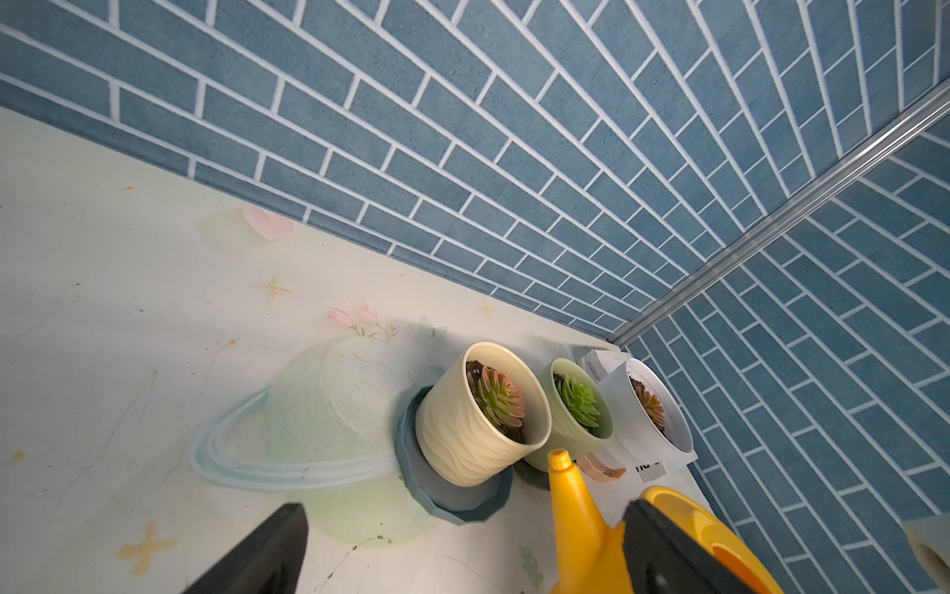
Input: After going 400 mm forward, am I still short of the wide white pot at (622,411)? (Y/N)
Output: N
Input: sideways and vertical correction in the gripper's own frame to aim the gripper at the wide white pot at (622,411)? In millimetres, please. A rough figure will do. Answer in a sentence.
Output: In the gripper's own frame, pointing the fingers straight at the wide white pot at (622,411) calls for a shift of 198 mm to the right and 198 mm down.
